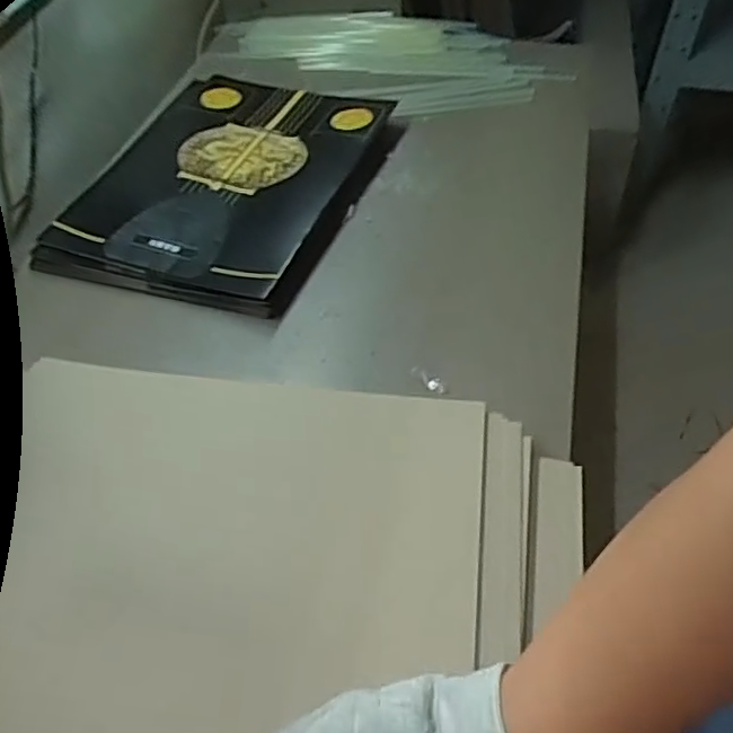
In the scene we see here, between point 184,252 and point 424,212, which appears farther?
point 424,212

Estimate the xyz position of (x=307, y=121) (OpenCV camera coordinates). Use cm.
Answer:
(-7.8, -32.4, 88.3)

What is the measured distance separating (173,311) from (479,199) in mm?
404

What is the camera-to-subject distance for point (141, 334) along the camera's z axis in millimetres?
659

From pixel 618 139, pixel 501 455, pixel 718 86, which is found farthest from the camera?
pixel 718 86

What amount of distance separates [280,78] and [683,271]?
4.501ft

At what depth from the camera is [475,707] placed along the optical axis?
0.347 meters

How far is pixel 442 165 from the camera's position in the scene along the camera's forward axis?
2.797 feet

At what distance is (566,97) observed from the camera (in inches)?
39.45

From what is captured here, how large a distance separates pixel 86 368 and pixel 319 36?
74.5 centimetres

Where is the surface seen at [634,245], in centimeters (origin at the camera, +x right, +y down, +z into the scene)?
(75.7, -34.2, 188.5)

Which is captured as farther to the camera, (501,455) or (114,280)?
(114,280)

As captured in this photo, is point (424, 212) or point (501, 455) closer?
point (501, 455)

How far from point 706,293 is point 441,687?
1863mm

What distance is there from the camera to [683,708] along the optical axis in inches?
11.69

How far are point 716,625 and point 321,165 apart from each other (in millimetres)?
677

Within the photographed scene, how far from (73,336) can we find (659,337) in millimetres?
1714

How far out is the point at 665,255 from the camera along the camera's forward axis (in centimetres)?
189.9

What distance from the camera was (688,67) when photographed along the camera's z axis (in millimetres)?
1667

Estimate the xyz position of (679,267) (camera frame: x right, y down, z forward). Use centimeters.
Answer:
(89.8, -28.3, 191.4)

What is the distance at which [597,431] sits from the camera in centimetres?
166.6

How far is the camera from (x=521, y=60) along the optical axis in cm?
103.3

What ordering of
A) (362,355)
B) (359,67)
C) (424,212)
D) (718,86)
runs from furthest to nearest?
1. (718,86)
2. (359,67)
3. (424,212)
4. (362,355)
